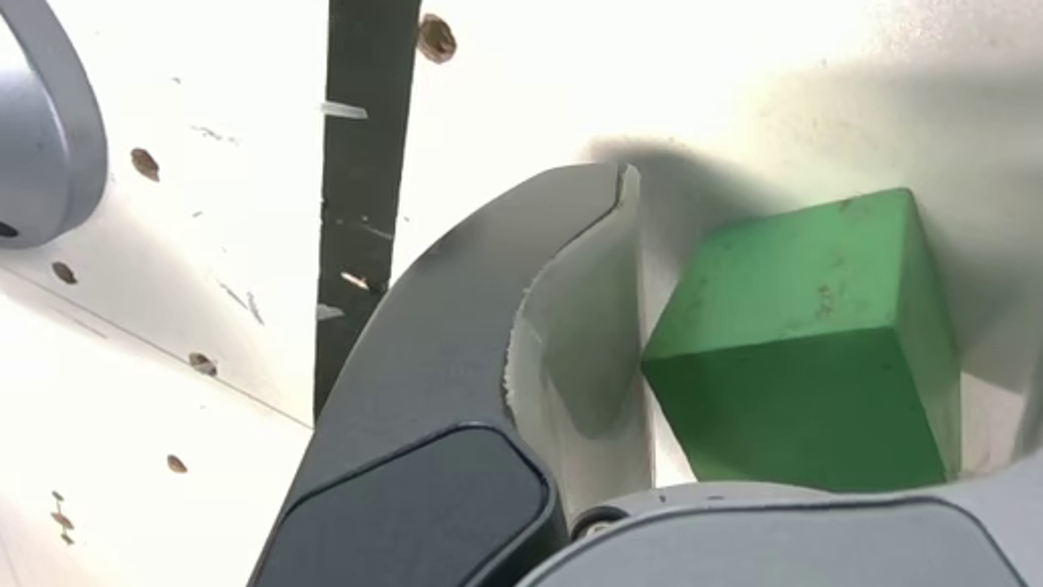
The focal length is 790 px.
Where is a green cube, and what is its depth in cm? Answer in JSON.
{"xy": [803, 362], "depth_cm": 11.3}
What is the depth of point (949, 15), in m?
0.120
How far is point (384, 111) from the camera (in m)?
0.166
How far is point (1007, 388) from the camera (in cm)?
15.0
